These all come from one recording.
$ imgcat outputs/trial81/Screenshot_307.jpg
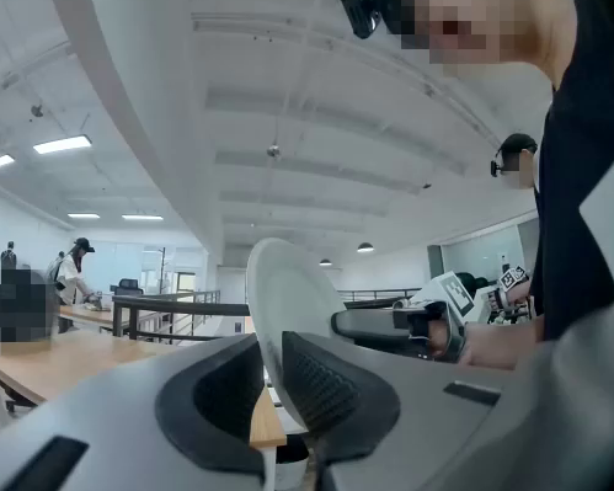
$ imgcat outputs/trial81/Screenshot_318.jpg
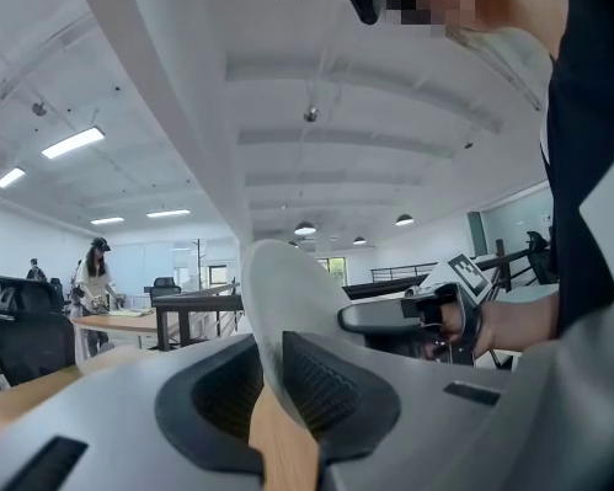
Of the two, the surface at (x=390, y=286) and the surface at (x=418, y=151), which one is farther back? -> The surface at (x=418, y=151)
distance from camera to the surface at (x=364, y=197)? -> Around 21.1 ft
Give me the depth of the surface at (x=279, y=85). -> Around 7.4 ft
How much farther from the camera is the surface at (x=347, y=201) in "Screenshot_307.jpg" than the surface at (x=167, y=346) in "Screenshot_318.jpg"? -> 16.2 ft
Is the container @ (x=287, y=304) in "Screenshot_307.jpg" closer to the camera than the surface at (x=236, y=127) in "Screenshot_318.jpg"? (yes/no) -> Yes
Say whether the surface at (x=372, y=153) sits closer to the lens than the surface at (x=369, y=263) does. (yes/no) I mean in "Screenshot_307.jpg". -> Yes
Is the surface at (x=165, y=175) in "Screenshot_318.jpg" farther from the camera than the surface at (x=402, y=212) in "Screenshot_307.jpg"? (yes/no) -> No
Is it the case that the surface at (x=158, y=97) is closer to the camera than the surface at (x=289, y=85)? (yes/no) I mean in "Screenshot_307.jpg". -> Yes
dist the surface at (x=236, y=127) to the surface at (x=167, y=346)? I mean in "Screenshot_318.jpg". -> Around 11.8 ft
